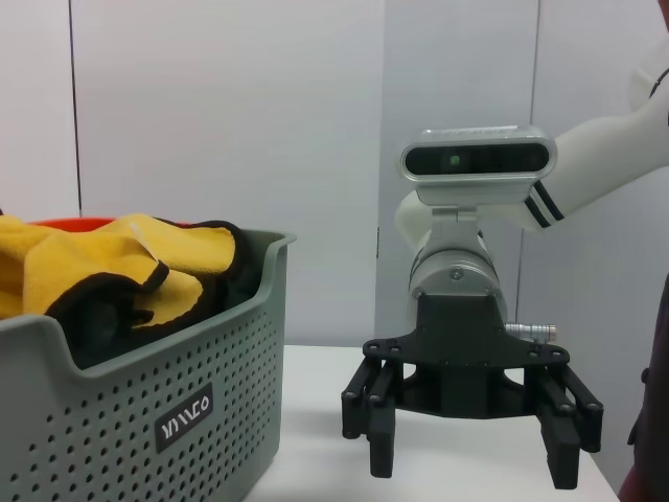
1. In this picture, how far from the camera is point (389, 133), in cm?
110.5
2. How far is point (306, 113) from me, looking through this camera, in cm?
84.5
3. how much deeper in the frame is point (228, 413) than point (174, 464)
[cm]
6.3
4. How long would a straight line from point (228, 413) to point (480, 478) be, in cm?
24.2
5. What distance separates point (215, 86) from the camera, in cm?
84.2
6. Now find how far point (215, 86) is from point (306, 113). [cm]
12.4
